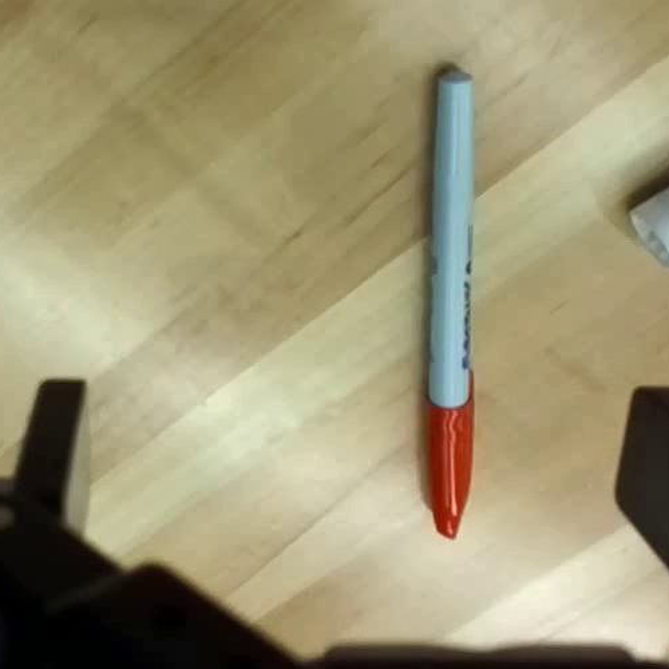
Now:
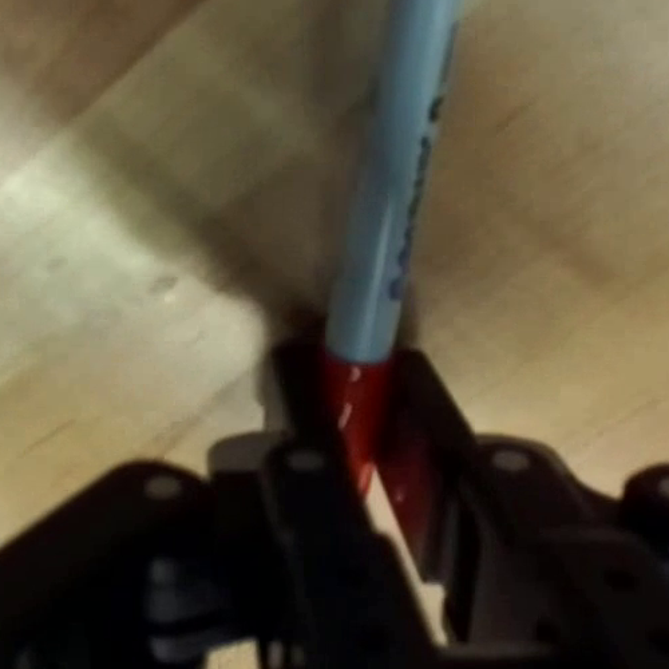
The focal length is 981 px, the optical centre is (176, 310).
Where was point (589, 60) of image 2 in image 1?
[597, 280]
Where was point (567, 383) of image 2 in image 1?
[576, 449]
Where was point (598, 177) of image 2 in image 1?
[599, 338]
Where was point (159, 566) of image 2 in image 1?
on the gripper
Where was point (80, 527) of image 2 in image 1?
on the gripper
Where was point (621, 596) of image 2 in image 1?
on the gripper
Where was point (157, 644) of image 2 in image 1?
on the gripper
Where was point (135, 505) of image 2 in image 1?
on the gripper
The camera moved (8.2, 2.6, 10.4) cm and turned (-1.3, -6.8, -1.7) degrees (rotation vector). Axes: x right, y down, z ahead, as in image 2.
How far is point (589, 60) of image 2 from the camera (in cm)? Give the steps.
In image 1: (597, 280)
Lens distortion: small
Without the rotation = (597, 280) rotated by (1.3, 6.8, 1.7) degrees = (745, 270)
Parallax in y = 270 - 60 = 210 px
Pixels from centre = 270 - 310 = -40 px
Depth = (focal length * move down - pixels from centre * move ahead) / parallax = (981 * 2.6 - (-40) * 10.4) / 210 = (2550.6 - (-416)) / 210 = 2966.6 / 210 = 14.1 cm
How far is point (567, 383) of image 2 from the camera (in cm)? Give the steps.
In image 1: (576, 449)
Lens distortion: small
Without the rotation = (576, 449) rotated by (1.3, 6.8, 1.7) degrees = (713, 448)
Parallax in x = 713 - 567 = 146 px
Pixels from centre = 713 - 176 = 537 px
Depth = (focal length * move right - pixels from centre * move ahead) / parallax = (981 * 8.2 - 537 * 10.4) / 146 = (8044.2 - 5584.8) / 146 = 2459.4 / 146 = 16.8 cm
